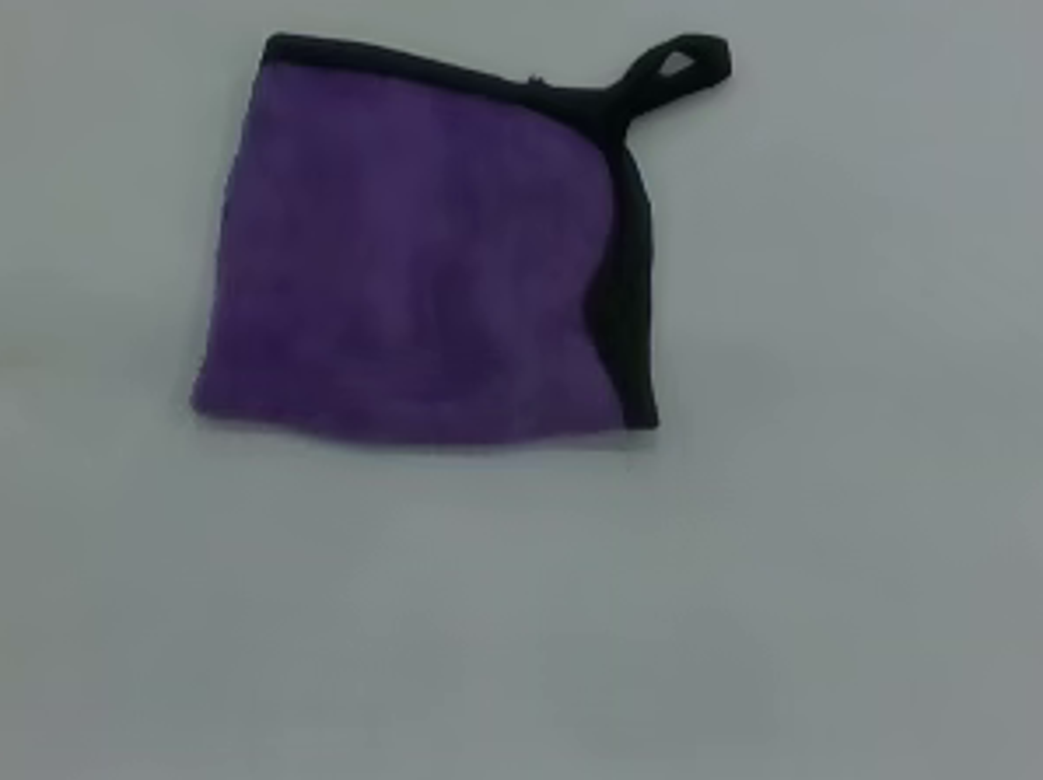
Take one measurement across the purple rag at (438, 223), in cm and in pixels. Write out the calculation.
Physical size ≈ 11.5 cm
Edge pixels: (227, 189), (649, 258)
Size in the image = sqrt((649 - 227)^2 + (258 - 189)^2) = 428 px
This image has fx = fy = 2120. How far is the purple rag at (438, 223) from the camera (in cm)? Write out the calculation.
Distance from the camera = focal length * physical size / size in the image = 2120 * 11.5 / 428 = 57.0 cm
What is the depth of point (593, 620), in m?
0.515
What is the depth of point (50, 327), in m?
0.559
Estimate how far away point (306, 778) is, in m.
0.496
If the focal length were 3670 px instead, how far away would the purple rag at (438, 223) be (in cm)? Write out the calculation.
Distance from the camera = focal length * physical size / size in the image = 3670 * 11.5 / 428 = 98.6 cm
